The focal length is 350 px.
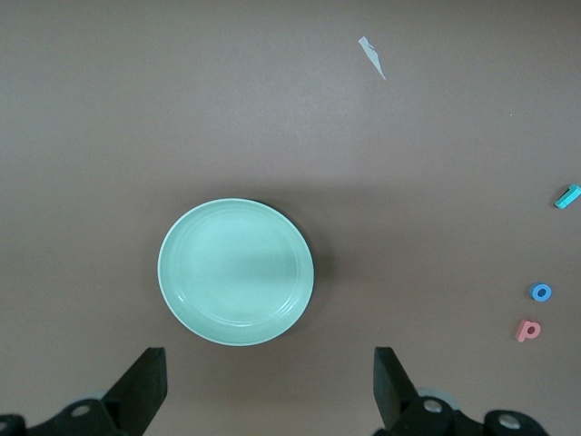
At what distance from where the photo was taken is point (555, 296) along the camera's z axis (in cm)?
47.2

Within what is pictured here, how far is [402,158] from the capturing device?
0.437 metres

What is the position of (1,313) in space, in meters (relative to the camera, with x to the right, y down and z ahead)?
(-0.414, 0.130, 0.495)

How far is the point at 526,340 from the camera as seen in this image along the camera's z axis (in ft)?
1.598

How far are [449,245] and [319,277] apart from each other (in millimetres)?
177

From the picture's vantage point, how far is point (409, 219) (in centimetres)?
45.4

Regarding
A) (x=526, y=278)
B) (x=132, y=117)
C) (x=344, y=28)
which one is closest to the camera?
(x=344, y=28)

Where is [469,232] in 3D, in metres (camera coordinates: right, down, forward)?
(0.229, 0.013, 0.455)

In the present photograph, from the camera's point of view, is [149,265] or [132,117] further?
[149,265]

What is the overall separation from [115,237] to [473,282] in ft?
1.584

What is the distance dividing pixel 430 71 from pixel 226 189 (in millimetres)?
286

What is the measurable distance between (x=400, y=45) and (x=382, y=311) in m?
0.336

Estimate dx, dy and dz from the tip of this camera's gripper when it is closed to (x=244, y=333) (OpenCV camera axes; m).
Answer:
(-0.055, 0.088, 0.309)

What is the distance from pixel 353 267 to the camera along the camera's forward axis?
1.540 feet

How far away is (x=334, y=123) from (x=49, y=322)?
0.482 m

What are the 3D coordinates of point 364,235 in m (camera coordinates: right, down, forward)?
(0.093, 0.018, 0.459)

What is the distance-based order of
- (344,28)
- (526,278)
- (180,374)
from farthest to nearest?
(180,374), (526,278), (344,28)

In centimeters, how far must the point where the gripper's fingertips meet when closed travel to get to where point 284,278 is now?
30.2

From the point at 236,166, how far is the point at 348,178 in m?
0.141

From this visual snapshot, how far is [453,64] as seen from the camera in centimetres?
41.2

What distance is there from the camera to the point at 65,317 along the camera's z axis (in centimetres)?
49.4

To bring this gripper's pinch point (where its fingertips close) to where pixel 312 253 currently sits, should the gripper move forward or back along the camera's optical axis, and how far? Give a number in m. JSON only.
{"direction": "forward", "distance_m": 0.302}

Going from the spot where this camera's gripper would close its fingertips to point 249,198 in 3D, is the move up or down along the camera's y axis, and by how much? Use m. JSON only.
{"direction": "up", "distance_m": 0.092}

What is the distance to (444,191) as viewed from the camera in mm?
445

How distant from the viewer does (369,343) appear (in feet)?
1.616

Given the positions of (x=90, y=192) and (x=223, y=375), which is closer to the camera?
(x=90, y=192)

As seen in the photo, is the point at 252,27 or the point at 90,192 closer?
the point at 252,27
